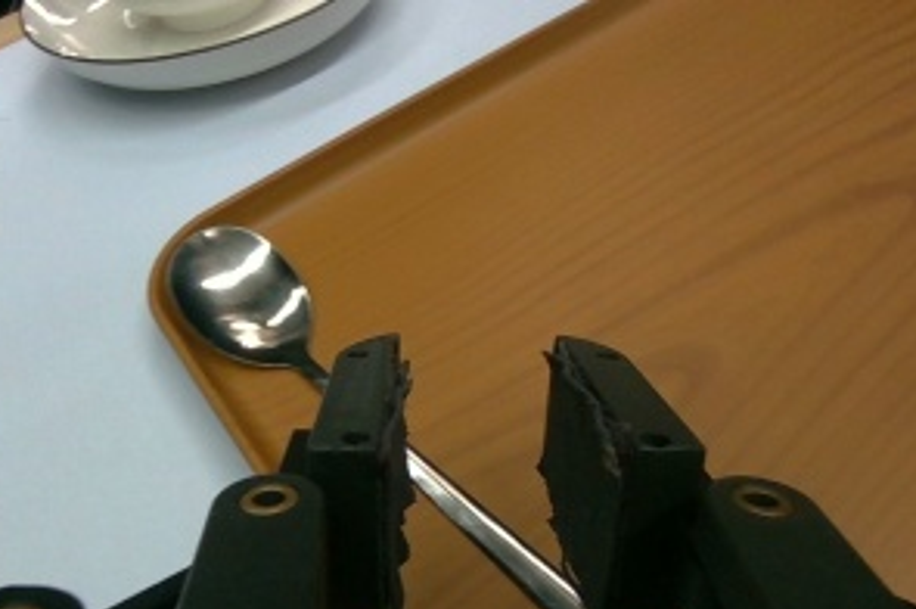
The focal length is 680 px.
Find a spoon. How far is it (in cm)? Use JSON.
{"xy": [237, 287], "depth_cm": 20.5}
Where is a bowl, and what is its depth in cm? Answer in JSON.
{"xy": [150, 63], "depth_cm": 26.9}
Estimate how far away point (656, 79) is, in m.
0.260
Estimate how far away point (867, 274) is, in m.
0.193
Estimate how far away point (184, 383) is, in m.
0.208
